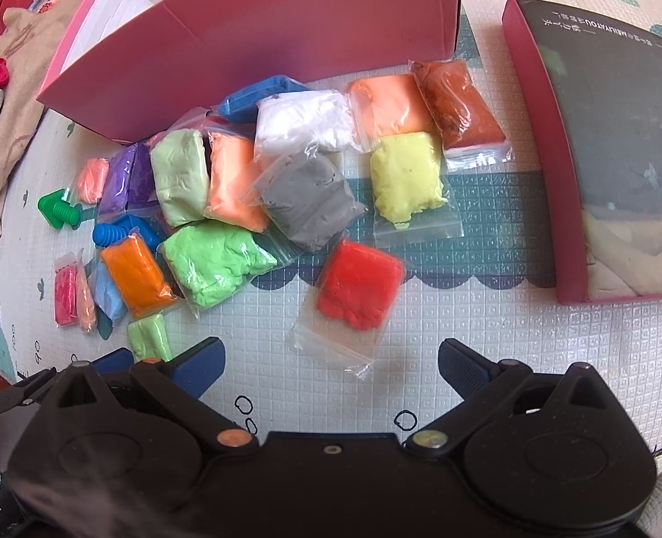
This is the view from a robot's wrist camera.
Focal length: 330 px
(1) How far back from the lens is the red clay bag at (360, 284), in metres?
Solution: Roughly 0.172 m.
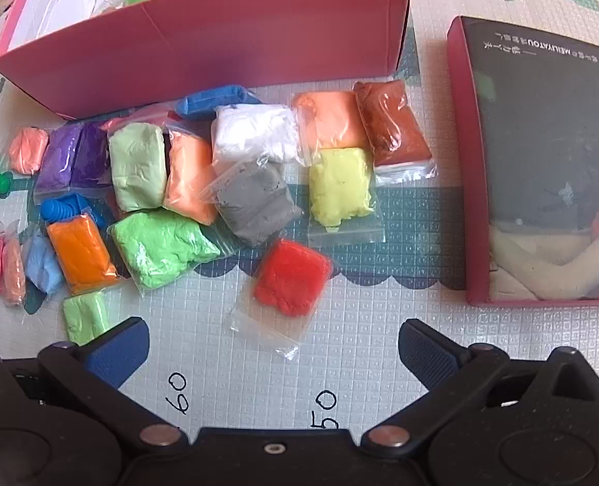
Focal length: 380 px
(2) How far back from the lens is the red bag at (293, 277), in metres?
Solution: Roughly 0.236 m.
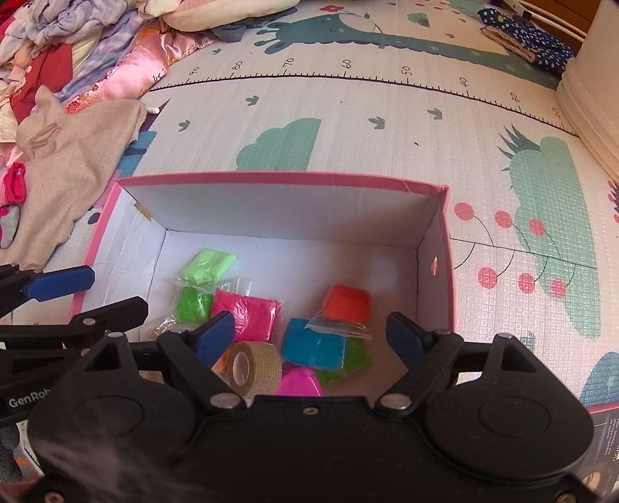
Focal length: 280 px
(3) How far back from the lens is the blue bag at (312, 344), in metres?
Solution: Roughly 0.218 m.
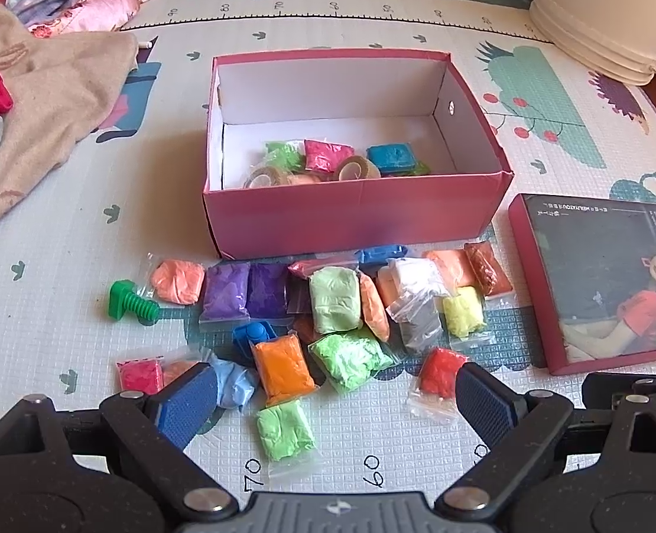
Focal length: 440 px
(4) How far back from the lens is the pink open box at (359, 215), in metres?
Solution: Roughly 0.404 m.
